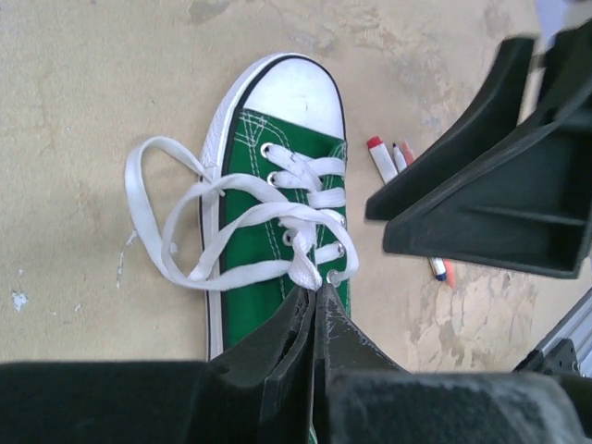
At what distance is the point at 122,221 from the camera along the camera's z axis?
0.216 metres

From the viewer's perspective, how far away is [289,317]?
0.343 feet

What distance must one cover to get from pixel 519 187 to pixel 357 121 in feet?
0.618

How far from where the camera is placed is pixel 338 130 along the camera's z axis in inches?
9.89

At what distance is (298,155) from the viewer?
0.736 feet

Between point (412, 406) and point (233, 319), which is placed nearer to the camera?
point (412, 406)

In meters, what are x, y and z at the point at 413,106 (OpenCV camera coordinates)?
(0.111, -0.109, 0.367)

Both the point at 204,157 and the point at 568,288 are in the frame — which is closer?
the point at 204,157

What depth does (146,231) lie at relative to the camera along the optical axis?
0.222m

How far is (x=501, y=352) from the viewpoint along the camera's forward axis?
408 mm

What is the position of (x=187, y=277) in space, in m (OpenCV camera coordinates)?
(-0.057, 0.030, 0.217)

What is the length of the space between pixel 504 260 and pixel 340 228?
8.4 cm

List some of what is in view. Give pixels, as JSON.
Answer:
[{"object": "top eyelets", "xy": [334, 277]}]

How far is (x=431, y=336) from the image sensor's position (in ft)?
1.127

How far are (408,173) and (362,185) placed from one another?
11.9cm

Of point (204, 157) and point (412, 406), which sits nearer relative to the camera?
point (412, 406)

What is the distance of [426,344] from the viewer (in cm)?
33.9

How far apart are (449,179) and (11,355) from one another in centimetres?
20.2
